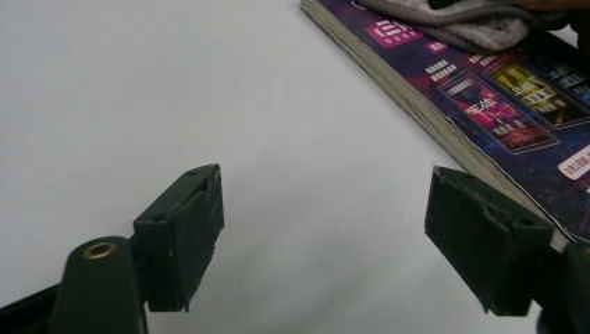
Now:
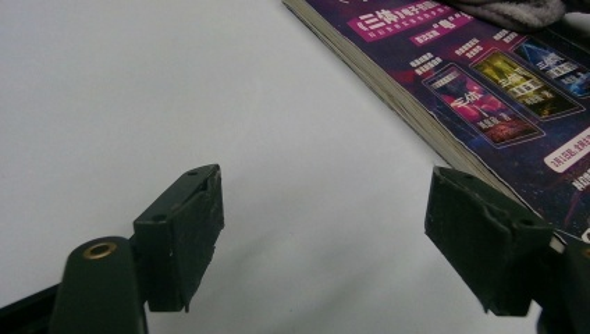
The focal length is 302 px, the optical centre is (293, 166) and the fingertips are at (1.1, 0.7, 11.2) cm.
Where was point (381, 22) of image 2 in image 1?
[397, 29]
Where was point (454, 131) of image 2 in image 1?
[470, 137]
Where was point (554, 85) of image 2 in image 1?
[566, 94]
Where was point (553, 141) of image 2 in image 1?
[566, 148]
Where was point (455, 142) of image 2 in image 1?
[472, 148]
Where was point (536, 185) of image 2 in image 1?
[551, 191]
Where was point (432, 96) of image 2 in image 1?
[447, 102]
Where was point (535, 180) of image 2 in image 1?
[550, 186]
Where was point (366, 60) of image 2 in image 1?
[384, 66]
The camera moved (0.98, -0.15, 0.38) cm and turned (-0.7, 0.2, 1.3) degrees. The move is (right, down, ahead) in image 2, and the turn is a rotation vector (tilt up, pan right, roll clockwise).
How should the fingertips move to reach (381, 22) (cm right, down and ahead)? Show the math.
In image 1: (397, 29)
Lens distortion: small
Without the rotation = (397, 29) rotated by (0.7, -0.2, -1.3) degrees = (393, 22)
Parallax in x = 393 − 381 = 12 px
Pixels from centre = 393 − 293 = 100 px
Depth = (focal length × move right − pixels from centre × move ahead) ÷ parallax = (302 × 0.98 − 100 × 0.38) ÷ 12 = (295.96 − 38) ÷ 12 = 257.96 ÷ 12 = 21.5 cm
Right of the camera = (x − centre x) × depth ÷ focal length = (381 − 293) × 21.5 ÷ 302 = 6.3 cm
Down from the camera = (y − centre y) × depth ÷ focal length = (22 − 166) × 21.5 ÷ 302 = -10.3 cm
Offset = (right, down, depth) − fingertips = (6.3, -10.3, 21.5) − (1.1, 0.7, 11.2) = (5.2, -11.0, 10.3) cm
Is that point where the fingertips would close? no
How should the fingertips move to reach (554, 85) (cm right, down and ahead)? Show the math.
In image 1: (566, 94)
Lens distortion: small
Without the rotation = (566, 94) rotated by (0.7, -0.2, -1.3) degrees = (563, 84)
Parallax in x = 563 − 554 = 9 px, too small to triangulate
Depth ≈ 19.4 cm
Right of the camera ≈ 16.9 cm
Down from the camera ≈ -5.3 cm
Offset = (right, down, depth) − fingertips = (16.9, -5.3, 19.4) − (1.1, 0.7, 11.2) = (15.8, -6.0, 8.2) cm
Is that point where the fingertips would close? no
